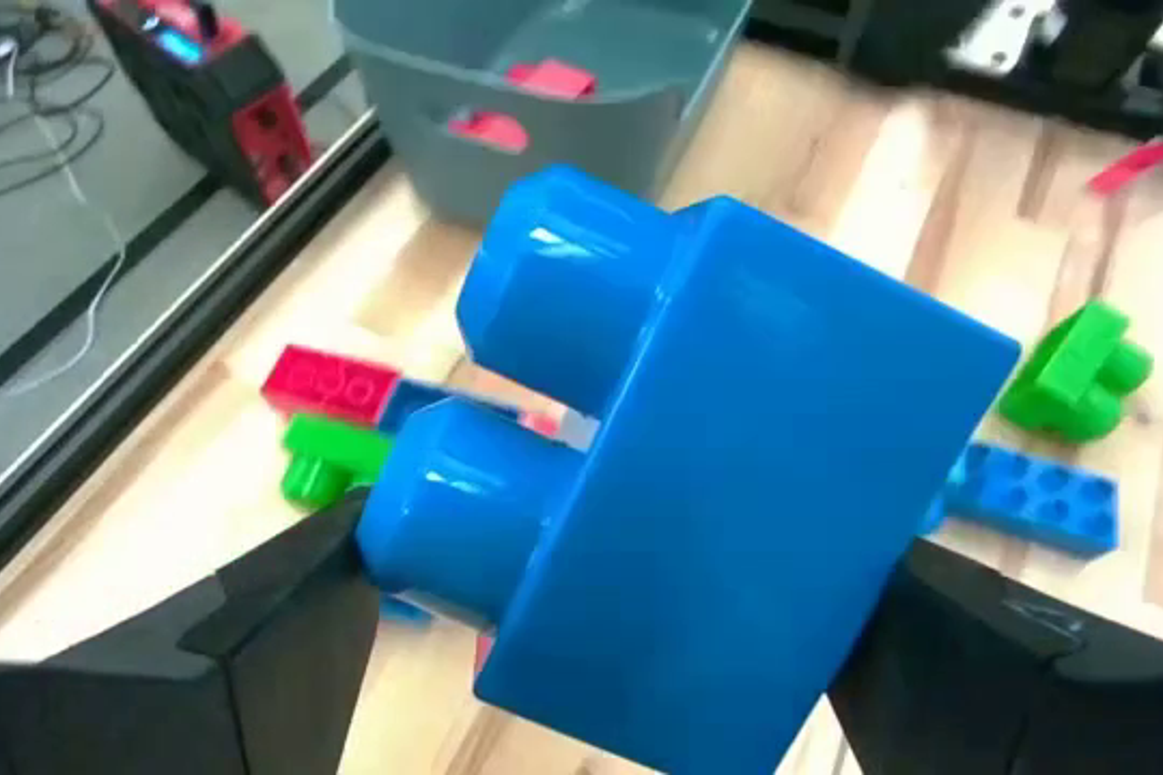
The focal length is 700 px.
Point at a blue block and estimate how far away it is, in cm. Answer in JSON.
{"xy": [673, 558], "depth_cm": 7.6}
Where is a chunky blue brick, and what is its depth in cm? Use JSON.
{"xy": [410, 390], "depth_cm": 33.8}
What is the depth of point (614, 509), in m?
0.08
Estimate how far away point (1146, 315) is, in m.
0.36
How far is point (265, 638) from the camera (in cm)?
6.6
